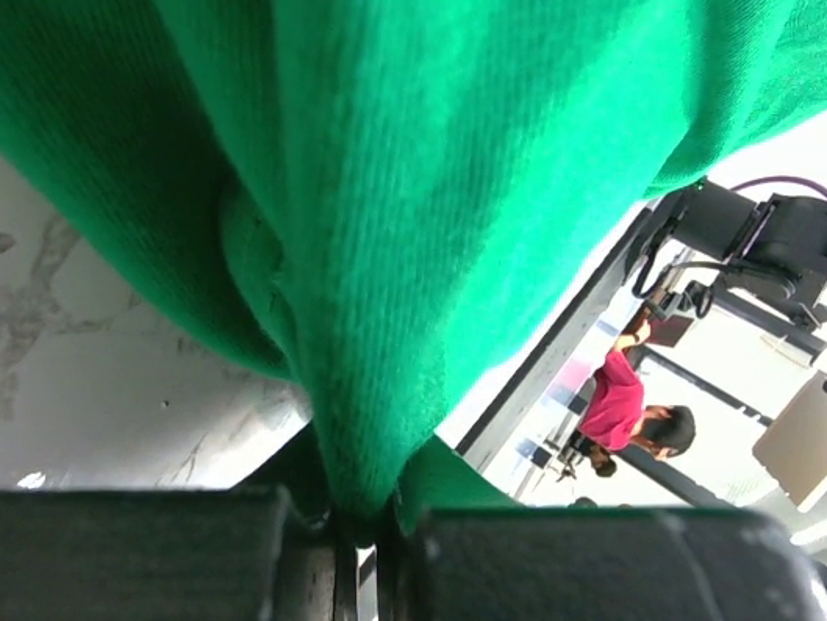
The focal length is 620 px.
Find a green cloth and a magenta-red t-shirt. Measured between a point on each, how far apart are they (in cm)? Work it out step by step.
Green cloth: at (350, 147), depth ≈ 5.9 cm
Magenta-red t-shirt: at (613, 413), depth ≈ 265.7 cm
Offset across the image ≈ 114.6 cm
Depth offset = 265.7 − 5.9 = 259.8 cm
Distance = √(offset across the image² + depth offset²) = √(114.6² + 259.8²) = 284.0 cm
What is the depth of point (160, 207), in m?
0.070
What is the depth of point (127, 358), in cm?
8.9
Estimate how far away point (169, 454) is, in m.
0.113
